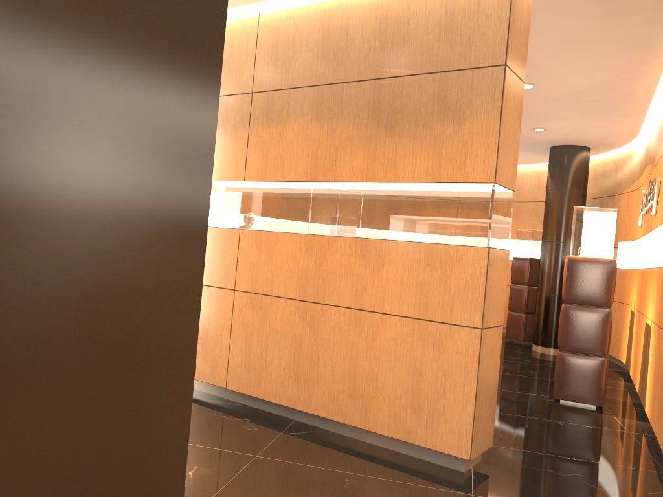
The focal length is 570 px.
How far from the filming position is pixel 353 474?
3.48 meters

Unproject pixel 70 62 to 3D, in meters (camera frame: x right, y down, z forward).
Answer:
(-0.28, -0.20, 0.62)

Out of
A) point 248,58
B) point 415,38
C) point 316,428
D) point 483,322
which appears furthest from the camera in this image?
point 248,58

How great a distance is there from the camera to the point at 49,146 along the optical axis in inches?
24.1

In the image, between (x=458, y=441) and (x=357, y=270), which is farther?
(x=357, y=270)

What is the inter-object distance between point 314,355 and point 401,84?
207 cm

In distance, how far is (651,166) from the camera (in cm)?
683

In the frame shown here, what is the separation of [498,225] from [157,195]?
10.7ft

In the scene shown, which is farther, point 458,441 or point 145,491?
point 458,441

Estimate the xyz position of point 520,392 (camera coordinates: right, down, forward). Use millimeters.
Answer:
(2017, 1540, 6137)

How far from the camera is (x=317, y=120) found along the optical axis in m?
4.42

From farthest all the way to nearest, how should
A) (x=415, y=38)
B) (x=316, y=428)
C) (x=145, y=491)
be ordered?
(x=316, y=428) → (x=415, y=38) → (x=145, y=491)

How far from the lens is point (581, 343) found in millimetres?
5735

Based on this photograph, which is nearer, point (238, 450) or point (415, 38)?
point (238, 450)

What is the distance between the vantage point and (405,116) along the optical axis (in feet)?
13.1

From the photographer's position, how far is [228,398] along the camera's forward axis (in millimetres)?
4870

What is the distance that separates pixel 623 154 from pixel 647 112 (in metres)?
2.03

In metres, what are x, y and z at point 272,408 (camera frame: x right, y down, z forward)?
(-0.47, 1.28, 4.59)

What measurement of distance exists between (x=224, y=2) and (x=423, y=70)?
10.9ft

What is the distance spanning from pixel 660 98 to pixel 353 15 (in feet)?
13.6

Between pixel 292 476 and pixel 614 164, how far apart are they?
805 cm

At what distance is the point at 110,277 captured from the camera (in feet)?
2.24

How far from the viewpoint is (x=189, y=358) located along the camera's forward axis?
0.80 meters
